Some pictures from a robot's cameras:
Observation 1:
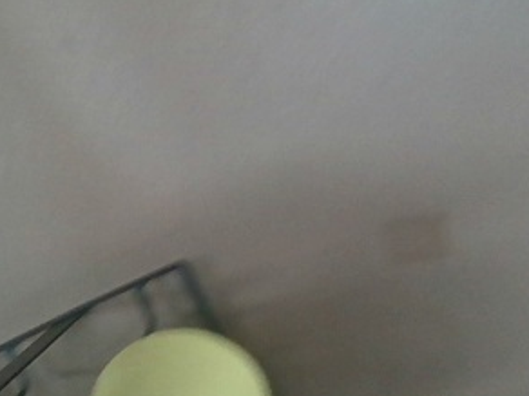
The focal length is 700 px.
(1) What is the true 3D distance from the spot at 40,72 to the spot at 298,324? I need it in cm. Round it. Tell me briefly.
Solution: Straight line: 18 cm.
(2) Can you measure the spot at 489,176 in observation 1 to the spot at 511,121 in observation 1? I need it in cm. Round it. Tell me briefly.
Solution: Roughly 3 cm.
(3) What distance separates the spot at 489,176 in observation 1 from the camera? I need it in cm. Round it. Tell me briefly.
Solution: The spot at 489,176 in observation 1 sits about 34 cm away.
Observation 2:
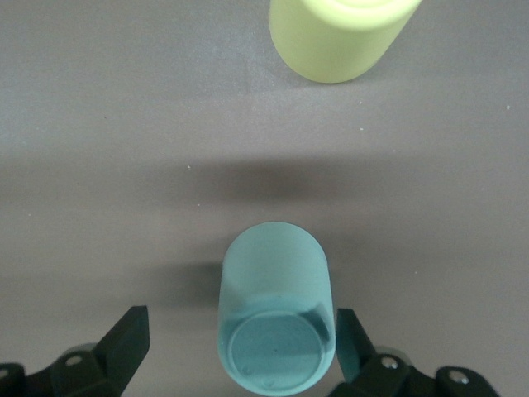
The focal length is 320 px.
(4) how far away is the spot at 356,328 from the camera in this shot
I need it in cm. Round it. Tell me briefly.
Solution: I'd estimate 13 cm.
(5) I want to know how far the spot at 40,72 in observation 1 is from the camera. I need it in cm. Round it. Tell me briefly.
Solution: Estimated at 36 cm.
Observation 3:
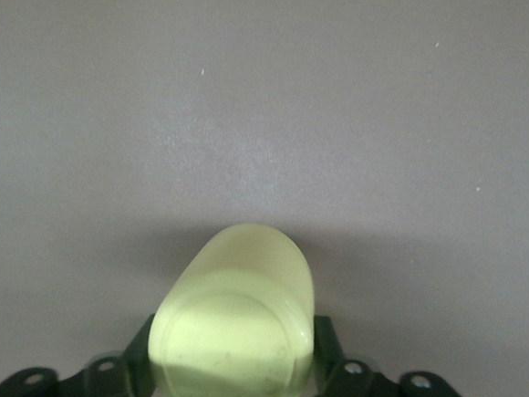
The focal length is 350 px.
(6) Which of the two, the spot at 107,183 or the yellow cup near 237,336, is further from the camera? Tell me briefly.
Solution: It would be the spot at 107,183.
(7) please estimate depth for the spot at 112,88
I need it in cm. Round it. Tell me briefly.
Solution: Approximately 20 cm.
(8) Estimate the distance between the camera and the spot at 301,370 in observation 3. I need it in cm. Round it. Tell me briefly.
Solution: About 12 cm from the camera.
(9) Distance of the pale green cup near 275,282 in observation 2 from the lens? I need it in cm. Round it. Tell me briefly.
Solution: It's about 15 cm away.
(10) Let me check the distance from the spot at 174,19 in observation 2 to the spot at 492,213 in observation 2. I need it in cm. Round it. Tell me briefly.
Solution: About 24 cm, straight-line.
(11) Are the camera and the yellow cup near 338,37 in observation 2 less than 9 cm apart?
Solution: no
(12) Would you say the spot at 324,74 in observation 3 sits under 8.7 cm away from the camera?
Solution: no
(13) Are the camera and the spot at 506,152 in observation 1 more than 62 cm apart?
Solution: no
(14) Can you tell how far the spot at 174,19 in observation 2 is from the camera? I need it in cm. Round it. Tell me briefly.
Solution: About 19 cm.
